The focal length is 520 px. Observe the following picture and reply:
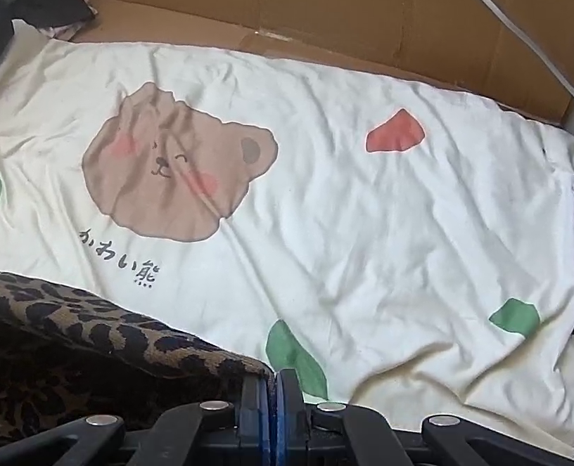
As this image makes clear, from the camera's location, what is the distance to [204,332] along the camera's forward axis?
0.430 m

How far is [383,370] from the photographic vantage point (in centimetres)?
40.9

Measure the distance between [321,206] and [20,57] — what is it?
0.489 metres

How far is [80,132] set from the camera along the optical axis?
571mm

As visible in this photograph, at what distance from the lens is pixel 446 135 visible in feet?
1.861

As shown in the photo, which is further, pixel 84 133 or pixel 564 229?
pixel 84 133

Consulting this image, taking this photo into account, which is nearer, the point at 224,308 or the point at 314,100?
the point at 224,308

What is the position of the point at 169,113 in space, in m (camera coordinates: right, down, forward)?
(-0.138, -0.142, 0.591)

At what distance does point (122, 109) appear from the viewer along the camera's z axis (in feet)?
1.957

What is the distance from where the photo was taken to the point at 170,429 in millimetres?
84

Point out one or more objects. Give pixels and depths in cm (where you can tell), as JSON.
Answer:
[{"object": "bedsheet", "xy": [419, 239], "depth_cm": 48.8}, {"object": "white cable", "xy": [489, 6]}]

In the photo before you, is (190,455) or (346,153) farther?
(346,153)

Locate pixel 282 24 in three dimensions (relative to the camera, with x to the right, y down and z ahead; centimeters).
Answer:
(-0.6, -30.3, 71.2)

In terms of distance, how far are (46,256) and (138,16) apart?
1.547 feet

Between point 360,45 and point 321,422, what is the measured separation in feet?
2.148

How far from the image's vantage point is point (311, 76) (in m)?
0.633

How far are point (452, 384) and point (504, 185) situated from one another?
0.236m

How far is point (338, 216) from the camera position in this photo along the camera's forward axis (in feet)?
1.654
